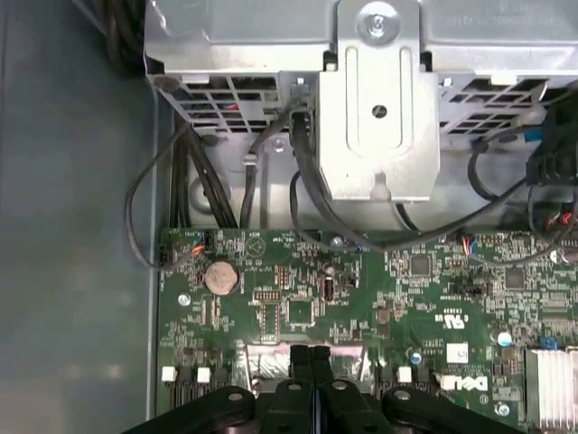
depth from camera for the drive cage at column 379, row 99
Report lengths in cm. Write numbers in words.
Fourteen centimetres.
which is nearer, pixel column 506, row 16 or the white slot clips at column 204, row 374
Pixel column 506, row 16.
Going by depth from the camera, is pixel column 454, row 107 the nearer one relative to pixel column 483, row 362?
Yes.
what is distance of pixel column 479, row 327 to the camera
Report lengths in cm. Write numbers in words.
Twenty-two centimetres.
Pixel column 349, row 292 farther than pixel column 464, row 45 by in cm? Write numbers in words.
Seven centimetres.
